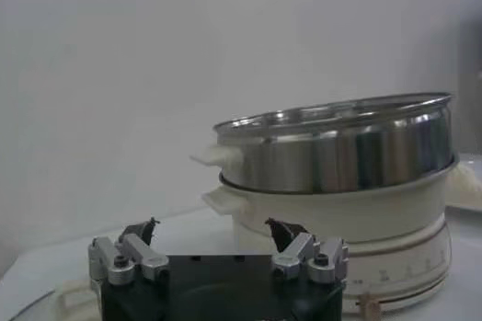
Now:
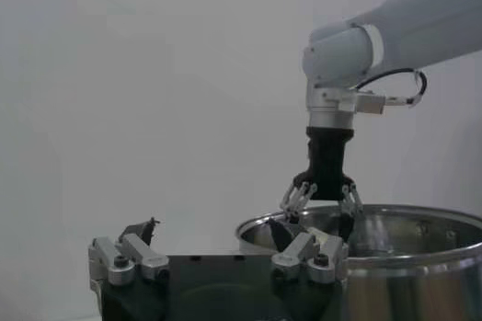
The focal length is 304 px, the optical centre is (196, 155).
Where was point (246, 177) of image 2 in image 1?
[217, 94]
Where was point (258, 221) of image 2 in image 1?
[234, 122]
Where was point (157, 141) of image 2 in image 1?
[123, 58]
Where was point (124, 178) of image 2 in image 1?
[92, 100]
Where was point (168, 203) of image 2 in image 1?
[140, 124]
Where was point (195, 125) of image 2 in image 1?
[162, 40]
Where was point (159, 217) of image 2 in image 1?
[132, 139]
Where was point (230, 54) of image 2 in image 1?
out of view
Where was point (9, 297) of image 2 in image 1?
out of view
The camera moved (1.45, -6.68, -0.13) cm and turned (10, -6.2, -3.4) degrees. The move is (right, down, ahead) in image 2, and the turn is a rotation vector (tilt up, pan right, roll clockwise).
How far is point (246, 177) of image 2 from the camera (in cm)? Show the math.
Match in image 1: (217, 94)
Lens distortion: small
With the camera's turn undone = (217, 94) rotated by (-10, 6.2, 3.4) degrees = (252, 150)
Disparity in y = 150 - 177 = -27 px
Pixels from centre = 150 - 155 = -5 px
Depth = (focal length * move down - pixels from centre * move ahead) / disparity = (304 * (-6.68) - (-5) * (-0.13)) / (-27) = (-2030.72 - 0.65) / (-27) = -2031.37 / (-27) = 75.2 cm
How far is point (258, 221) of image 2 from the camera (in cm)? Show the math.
Match in image 1: (234, 122)
Lens distortion: small
With the camera's turn undone = (234, 122) rotated by (-10, 6.2, 3.4) degrees = (268, 178)
Disparity in y = 178 - 221 = -43 px
Pixels from centre = 178 - 155 = 23 px
Depth = (focal length * move down - pixels from centre * move ahead) / disparity = (304 * (-6.68) - 23 * (-0.13)) / (-43) = (-2030.72 - (-2.99)) / (-43) = -2027.73 / (-43) = 47.2 cm
